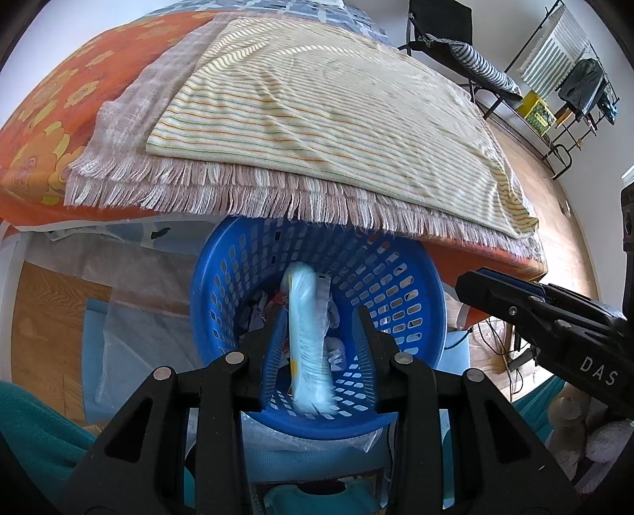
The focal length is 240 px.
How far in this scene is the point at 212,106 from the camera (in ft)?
0.598

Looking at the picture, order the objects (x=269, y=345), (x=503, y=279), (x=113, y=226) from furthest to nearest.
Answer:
(x=113, y=226), (x=503, y=279), (x=269, y=345)

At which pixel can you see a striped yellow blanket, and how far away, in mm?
[325,103], 226 mm

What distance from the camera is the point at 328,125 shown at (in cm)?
21.3

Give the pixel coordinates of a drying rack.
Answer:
[560, 146]

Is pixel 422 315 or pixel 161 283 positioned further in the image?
pixel 161 283

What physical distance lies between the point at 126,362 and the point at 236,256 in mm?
335

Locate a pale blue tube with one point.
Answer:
(309, 341)

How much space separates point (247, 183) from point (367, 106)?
0.596ft

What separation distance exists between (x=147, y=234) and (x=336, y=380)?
43.9 cm

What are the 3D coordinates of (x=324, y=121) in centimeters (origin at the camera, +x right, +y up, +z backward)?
(0.6, 12.4, -21.4)

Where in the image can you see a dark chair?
(451, 20)

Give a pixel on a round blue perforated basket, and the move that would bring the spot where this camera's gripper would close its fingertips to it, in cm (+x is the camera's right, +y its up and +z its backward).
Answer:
(412,293), offset (11.5, -1.9, -14.8)

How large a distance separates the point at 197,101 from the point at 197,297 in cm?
17.9

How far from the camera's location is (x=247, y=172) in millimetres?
169

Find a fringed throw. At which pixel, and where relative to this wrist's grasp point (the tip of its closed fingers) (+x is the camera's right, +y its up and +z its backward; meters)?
[238,190], offset (-0.056, 0.077, -0.033)

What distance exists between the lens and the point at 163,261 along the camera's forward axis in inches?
16.15

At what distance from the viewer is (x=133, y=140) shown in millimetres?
149

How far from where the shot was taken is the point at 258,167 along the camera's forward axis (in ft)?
0.568

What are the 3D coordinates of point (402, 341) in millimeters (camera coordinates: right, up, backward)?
(105, -113, -274)

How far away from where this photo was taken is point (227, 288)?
0.910ft

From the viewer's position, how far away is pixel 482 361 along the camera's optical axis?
52.3 cm

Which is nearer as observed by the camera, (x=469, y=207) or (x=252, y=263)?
(x=469, y=207)
